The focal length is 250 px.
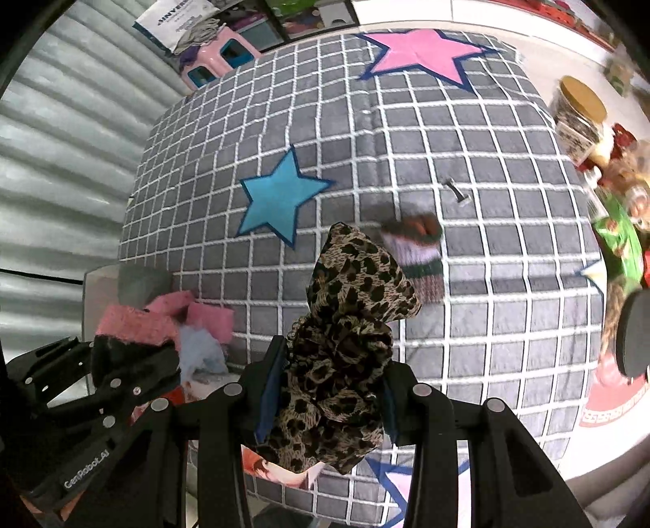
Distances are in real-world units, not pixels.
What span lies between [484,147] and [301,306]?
26.7 centimetres

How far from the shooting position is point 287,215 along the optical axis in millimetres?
275

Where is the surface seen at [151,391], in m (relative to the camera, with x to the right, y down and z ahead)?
(-0.098, 0.063, 0.104)

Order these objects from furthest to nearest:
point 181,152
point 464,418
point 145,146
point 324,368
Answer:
point 145,146 → point 181,152 → point 324,368 → point 464,418

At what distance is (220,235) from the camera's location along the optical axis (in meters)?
0.305

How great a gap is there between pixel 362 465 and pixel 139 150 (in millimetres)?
1324

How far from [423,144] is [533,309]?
0.204 m

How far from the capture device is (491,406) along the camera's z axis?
2.43 inches

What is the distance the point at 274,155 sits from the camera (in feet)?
0.962

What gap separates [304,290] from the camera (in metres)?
0.256

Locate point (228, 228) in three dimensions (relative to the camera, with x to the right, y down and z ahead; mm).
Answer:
(-127, -64, 302)

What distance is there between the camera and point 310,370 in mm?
96

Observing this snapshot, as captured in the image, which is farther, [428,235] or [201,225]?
[201,225]

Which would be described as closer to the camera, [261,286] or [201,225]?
[261,286]

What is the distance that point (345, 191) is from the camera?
0.254 metres

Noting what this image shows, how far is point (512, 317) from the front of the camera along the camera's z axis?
0.604ft

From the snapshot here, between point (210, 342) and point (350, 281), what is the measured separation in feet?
0.680
